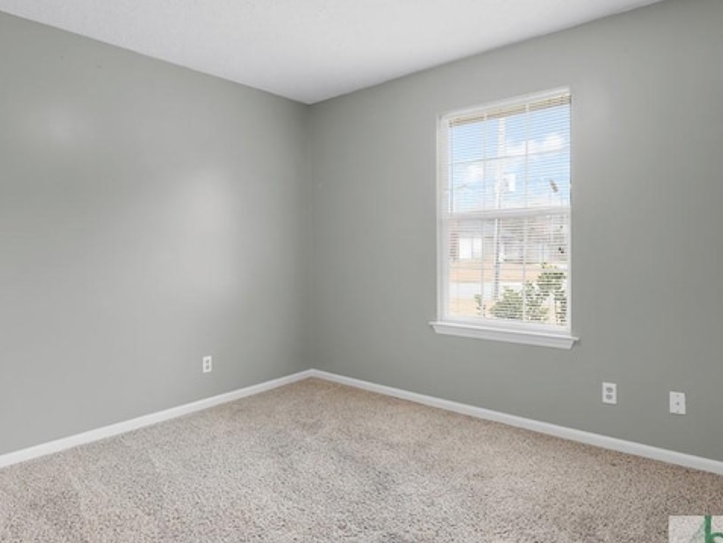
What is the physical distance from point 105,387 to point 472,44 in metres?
3.19

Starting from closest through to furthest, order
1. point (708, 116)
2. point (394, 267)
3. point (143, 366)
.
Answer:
1. point (708, 116)
2. point (143, 366)
3. point (394, 267)

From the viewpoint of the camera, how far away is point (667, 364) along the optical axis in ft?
9.35

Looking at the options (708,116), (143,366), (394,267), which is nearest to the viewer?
(708,116)

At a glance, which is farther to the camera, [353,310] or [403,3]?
[353,310]

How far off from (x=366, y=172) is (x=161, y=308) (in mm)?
1872

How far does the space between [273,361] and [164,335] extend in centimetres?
106

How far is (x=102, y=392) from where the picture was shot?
3.17m

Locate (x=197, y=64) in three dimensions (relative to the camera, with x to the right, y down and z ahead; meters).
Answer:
(-1.15, -1.45, 3.52)

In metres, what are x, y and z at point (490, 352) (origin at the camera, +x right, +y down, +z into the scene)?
(0.86, 0.54, 3.51)

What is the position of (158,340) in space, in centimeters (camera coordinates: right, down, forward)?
(-139, 47, 347)

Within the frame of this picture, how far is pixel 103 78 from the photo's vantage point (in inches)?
122

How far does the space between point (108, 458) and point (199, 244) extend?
153 centimetres

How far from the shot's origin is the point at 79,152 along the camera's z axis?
302 cm

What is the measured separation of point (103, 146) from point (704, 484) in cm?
377

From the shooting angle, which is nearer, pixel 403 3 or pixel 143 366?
pixel 403 3

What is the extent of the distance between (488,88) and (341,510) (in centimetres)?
270

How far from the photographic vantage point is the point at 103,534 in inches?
82.3

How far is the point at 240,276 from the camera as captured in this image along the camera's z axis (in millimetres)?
4015

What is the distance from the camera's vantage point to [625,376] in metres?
2.99

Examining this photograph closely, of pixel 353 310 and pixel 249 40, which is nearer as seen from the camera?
pixel 249 40

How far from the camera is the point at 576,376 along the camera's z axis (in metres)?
3.16

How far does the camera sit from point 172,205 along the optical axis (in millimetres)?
3520
